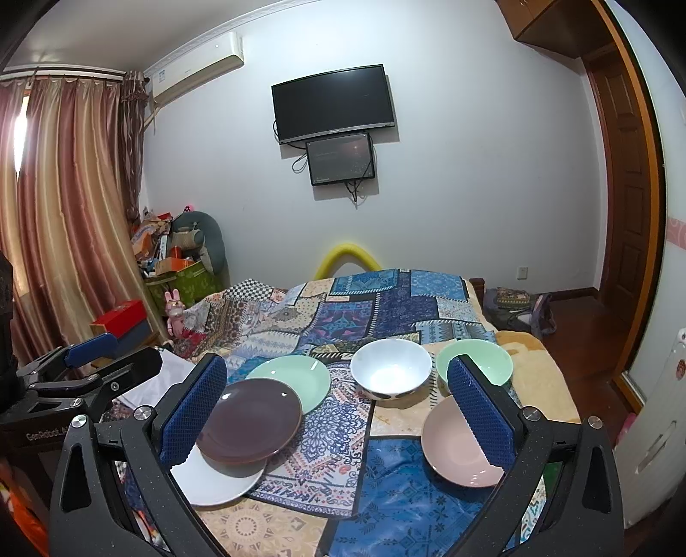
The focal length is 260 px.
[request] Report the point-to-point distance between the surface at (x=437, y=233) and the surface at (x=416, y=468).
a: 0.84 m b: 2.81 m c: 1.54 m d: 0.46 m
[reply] c: 1.54 m
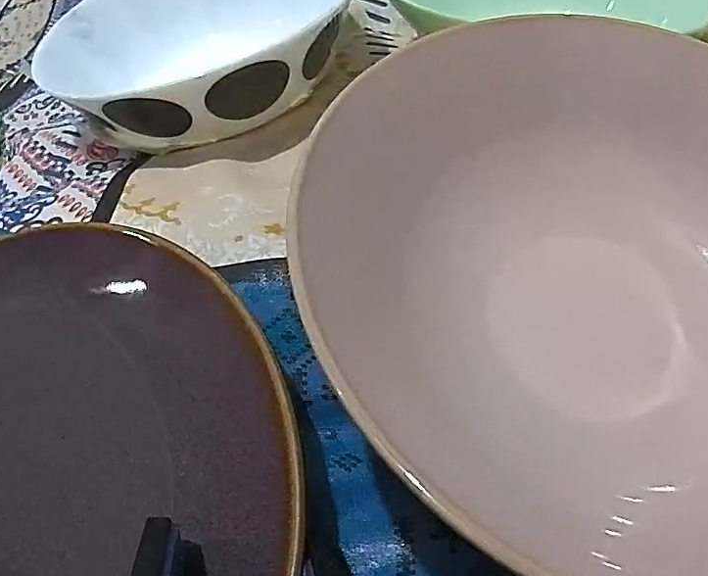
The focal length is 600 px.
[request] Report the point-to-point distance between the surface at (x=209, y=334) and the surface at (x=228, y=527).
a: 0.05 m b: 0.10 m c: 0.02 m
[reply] a: 0.05 m
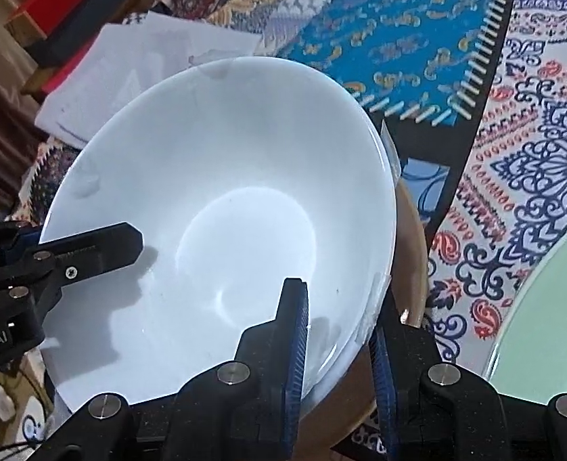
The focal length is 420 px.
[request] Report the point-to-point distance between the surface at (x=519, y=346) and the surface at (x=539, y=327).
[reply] 0.01 m
